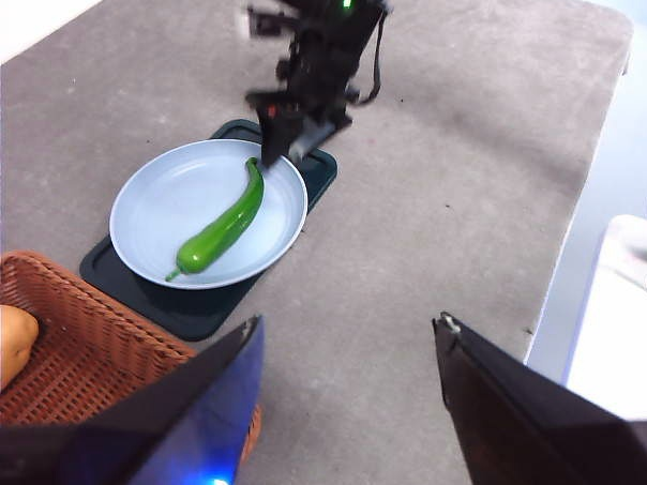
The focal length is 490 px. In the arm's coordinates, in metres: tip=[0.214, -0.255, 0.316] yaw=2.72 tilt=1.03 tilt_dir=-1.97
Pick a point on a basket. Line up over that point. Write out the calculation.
Basket: at (75, 344)
Going straight down, the gripper lands: below the picture
Error right in the picture ≈ -0.256 m
Error up in the picture ≈ 0.134 m
Picture right, in the arm's axes = (cos(yaw), sin(yaw)) = (cos(2.72), sin(2.72)) = (-0.912, 0.409)
Picture up, in the arm's axes = (-sin(yaw), cos(yaw)) = (-0.409, -0.912)
Move = error right × picture right + error up × picture up = -0.256 × (-0.912, 0.409) + 0.134 × (-0.409, -0.912) = (0.179, -0.227) m
Target = tip + move = (0.214, -0.255) + (0.179, -0.227) = (0.393, -0.482) m
Distance to move = √(0.179² + (-0.227)²) = 0.289 m
Lined up to begin with (within 0.02 m)? 0.289 ≥ 0.02, so no
